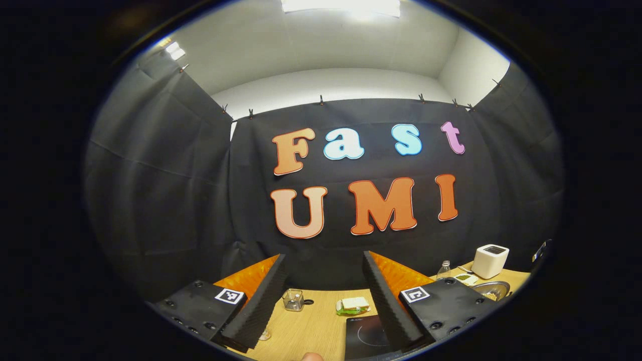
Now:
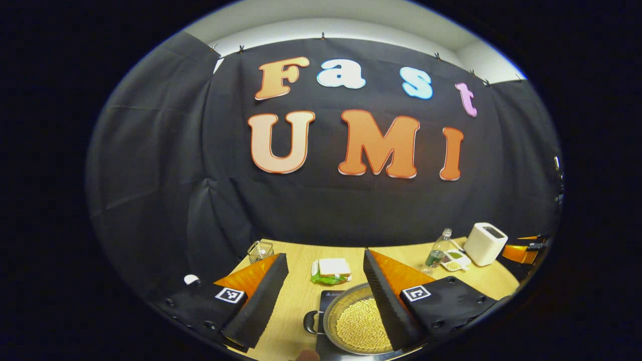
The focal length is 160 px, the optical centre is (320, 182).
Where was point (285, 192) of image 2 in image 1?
[306, 254]
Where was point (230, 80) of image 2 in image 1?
[248, 150]
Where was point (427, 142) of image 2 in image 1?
[422, 194]
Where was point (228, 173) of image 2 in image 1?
[251, 238]
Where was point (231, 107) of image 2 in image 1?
[253, 177]
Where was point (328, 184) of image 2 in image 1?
[344, 244]
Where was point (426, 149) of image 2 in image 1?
[422, 200]
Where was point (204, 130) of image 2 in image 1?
[227, 196]
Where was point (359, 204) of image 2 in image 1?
hidden
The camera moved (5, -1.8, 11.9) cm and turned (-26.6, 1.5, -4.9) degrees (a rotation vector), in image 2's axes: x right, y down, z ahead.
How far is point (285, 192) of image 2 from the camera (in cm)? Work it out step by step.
Match in image 1: (306, 254)
Lens distortion: too large to triangulate
Estimated depth ≈ 68.4 cm
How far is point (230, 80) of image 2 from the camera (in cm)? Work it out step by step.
Match in image 1: (248, 150)
Lens distortion: too large to triangulate
Estimated depth ≈ 59.9 cm
